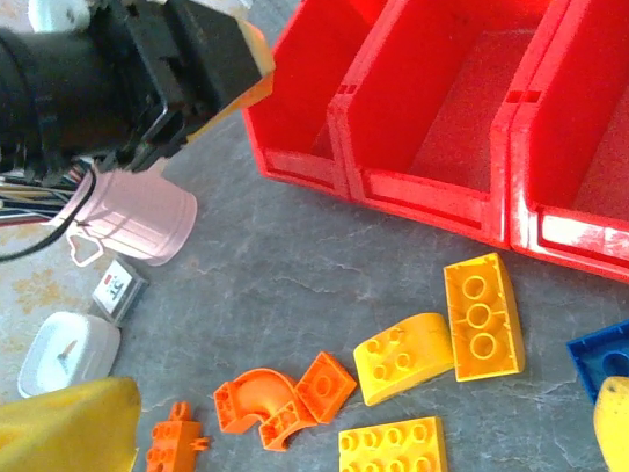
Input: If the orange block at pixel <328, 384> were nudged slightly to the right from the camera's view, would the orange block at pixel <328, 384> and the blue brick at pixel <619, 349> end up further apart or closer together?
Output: closer together
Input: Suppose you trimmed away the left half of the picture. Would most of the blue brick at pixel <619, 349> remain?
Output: yes
